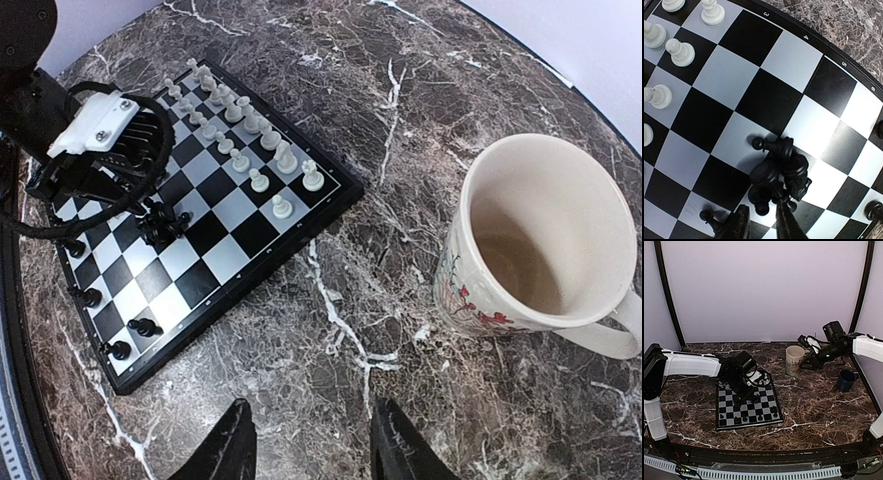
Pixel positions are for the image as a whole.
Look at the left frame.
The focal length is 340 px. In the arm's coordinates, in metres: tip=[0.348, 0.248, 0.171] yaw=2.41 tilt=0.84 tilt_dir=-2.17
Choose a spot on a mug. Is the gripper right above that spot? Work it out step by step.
Mug: at (482, 300)
Going straight down, the gripper lands at: (344, 389)
Error right in the picture ≈ 0.069 m
Error up in the picture ≈ 0.039 m
Picture right, in the arm's axes = (cos(yaw), sin(yaw)) = (cos(2.41), sin(2.41)) = (-0.744, 0.668)
Picture up, in the arm's axes = (-sin(yaw), cos(yaw)) = (-0.668, -0.744)
Move = error right × picture right + error up × picture up = 0.069 × (-0.744, 0.668) + 0.039 × (-0.668, -0.744) = (-0.077, 0.017) m
Goal = tip + move = (0.348, 0.248) + (-0.077, 0.017) = (0.271, 0.265) m
Distance to move = √((-0.077)² + 0.017²) = 0.079 m
Lined up (within 0.02 m)? 0.079 ≥ 0.02, so no
